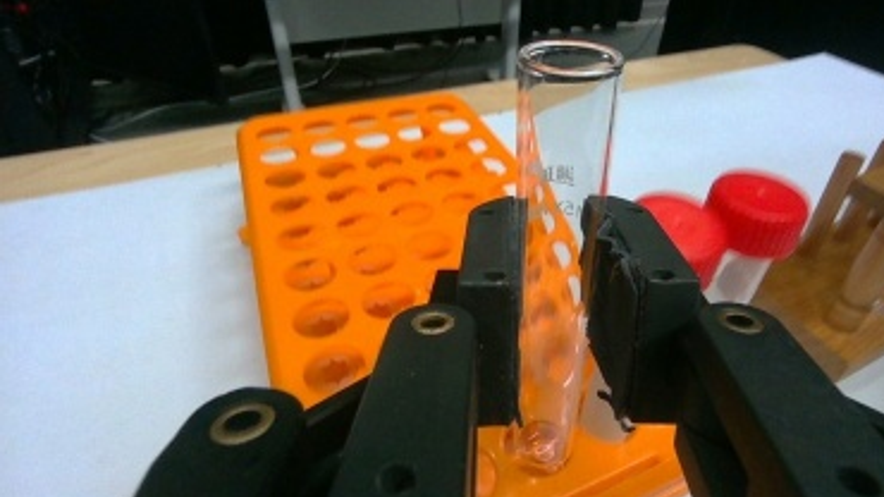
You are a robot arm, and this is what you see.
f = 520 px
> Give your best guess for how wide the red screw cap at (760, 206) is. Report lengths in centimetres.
2.0 cm
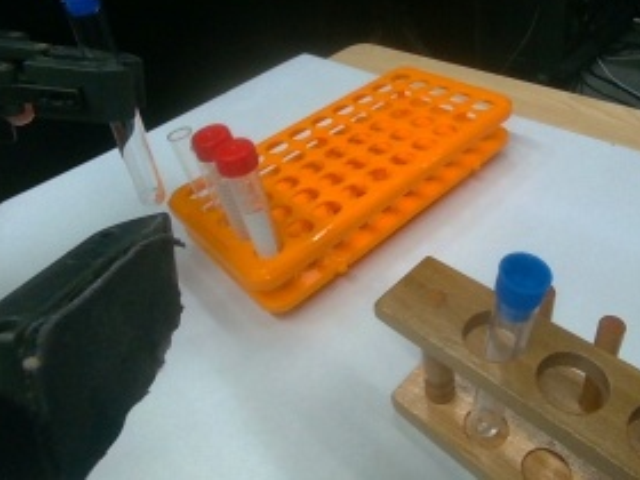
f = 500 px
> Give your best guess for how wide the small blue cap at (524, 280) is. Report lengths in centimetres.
1.4 cm
